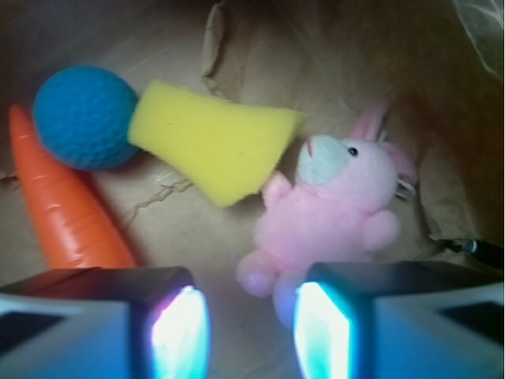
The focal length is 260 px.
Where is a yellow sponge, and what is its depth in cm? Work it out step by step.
Location: (226, 145)
Edge pixels: (129, 131), (277, 162)
Size in pixels = sqrt((277 - 129)**2 + (162 - 131)**2) = 151 px
Actual size ~ 5.5 cm
Distance from the camera = focal length * actual size / size in pixels = 260 * 5.5 / 151 = 9.5 cm
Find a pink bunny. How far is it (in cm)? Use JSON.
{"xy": [332, 217], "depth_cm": 9.3}
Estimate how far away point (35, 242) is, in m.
0.107
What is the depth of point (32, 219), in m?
0.097
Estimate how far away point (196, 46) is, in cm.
11.6
